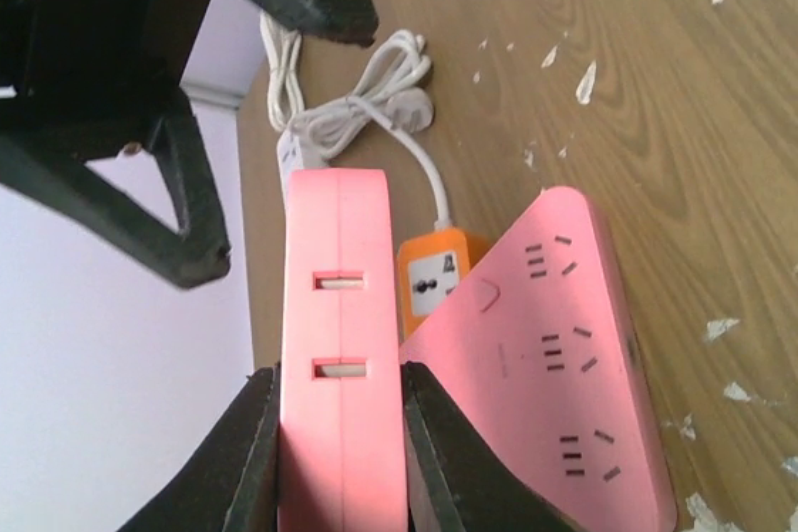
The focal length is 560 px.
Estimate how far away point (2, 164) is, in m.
0.14
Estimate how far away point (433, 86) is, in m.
0.42
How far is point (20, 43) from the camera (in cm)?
15.6
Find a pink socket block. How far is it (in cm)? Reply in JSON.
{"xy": [340, 394], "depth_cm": 7.4}
